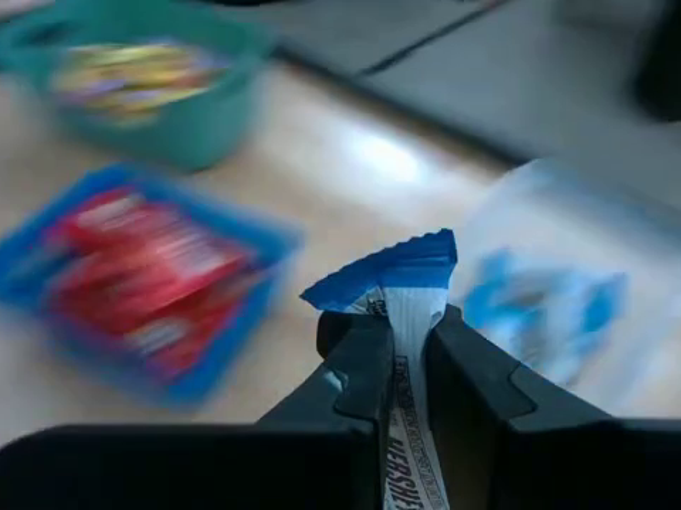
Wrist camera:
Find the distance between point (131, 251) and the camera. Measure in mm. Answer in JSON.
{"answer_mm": 269}

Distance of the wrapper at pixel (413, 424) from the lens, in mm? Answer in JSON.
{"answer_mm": 93}

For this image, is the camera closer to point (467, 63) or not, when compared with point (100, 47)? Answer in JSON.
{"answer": false}

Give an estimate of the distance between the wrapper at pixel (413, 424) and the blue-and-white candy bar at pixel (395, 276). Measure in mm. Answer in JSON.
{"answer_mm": 30}

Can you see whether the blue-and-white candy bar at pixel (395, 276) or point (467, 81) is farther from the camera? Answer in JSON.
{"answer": "point (467, 81)"}

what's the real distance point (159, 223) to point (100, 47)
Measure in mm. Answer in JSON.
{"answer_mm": 271}

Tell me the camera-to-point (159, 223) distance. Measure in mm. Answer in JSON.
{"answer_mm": 285}

